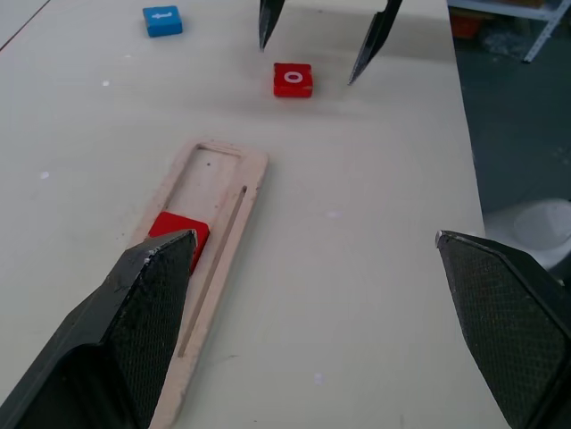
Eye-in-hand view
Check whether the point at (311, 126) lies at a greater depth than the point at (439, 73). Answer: no
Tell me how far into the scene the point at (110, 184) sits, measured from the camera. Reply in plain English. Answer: The camera depth at the point at (110, 184) is 22.2 cm.
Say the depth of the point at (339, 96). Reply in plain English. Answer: The camera sees the point at (339, 96) at a depth of 27.9 cm.
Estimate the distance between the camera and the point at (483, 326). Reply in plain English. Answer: Relative to the camera, the point at (483, 326) sits at a depth of 8.0 cm.
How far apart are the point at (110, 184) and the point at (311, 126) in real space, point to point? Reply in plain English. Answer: The direct distance between the point at (110, 184) and the point at (311, 126) works out to 14.4 cm.
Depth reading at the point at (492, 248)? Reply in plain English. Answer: The point at (492, 248) appears at a camera distance of 7.9 cm.
